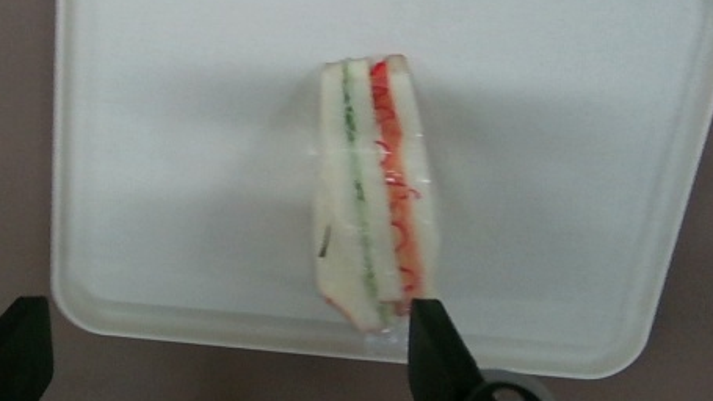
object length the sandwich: 5.7 inches
